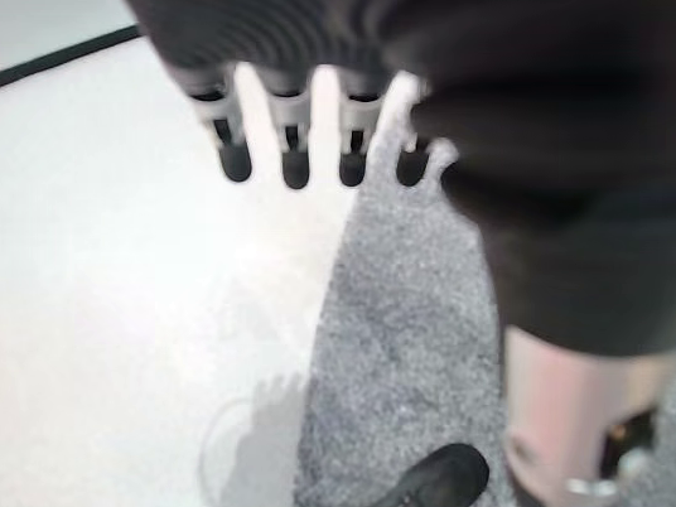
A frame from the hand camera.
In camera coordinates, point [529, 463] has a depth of 0.180 m.
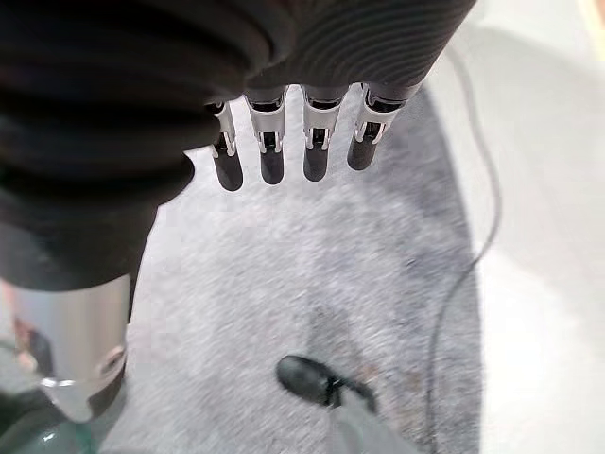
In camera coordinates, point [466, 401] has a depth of 0.540 m.
